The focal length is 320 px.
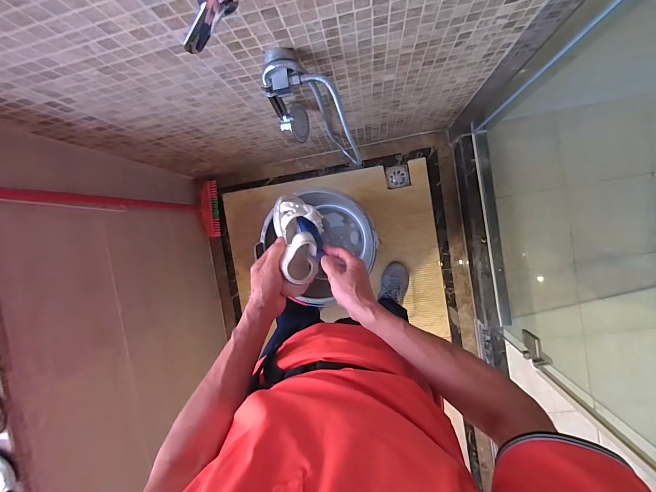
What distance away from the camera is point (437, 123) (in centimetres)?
113.6

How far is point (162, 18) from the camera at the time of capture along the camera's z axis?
44.9cm

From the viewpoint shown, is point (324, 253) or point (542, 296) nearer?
point (324, 253)

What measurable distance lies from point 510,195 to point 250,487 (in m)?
1.28

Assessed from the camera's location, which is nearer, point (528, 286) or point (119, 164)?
point (119, 164)

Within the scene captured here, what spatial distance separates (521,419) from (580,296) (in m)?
1.07

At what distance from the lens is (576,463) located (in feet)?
0.79

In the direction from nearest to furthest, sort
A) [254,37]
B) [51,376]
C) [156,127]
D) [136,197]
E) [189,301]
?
[254,37], [51,376], [156,127], [136,197], [189,301]

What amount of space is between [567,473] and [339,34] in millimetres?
632

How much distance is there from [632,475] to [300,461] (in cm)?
25.5

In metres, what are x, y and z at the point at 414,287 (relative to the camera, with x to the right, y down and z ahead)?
(0.354, 0.170, 1.305)

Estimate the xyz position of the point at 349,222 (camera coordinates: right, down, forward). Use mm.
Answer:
(60, -66, 878)

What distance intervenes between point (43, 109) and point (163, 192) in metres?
0.57

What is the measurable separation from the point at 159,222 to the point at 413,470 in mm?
1097

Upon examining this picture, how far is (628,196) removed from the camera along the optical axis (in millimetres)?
1106

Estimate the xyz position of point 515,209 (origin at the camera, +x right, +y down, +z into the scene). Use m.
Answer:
(0.712, -0.138, 1.212)

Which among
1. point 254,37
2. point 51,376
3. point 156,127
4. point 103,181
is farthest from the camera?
point 103,181

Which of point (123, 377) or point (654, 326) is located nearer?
point (123, 377)

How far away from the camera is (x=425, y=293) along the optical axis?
1300 millimetres

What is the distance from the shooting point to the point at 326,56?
0.61 m

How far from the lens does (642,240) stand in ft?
3.64

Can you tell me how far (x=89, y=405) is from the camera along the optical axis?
737mm

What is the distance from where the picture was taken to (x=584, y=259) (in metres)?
1.13
